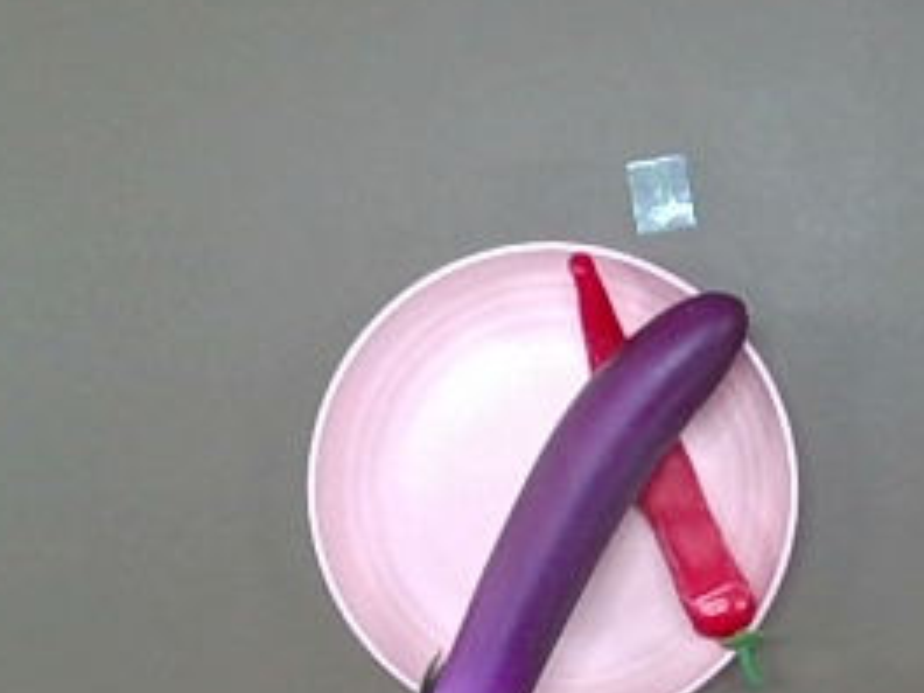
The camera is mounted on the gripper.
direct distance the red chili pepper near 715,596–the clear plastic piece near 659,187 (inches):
7
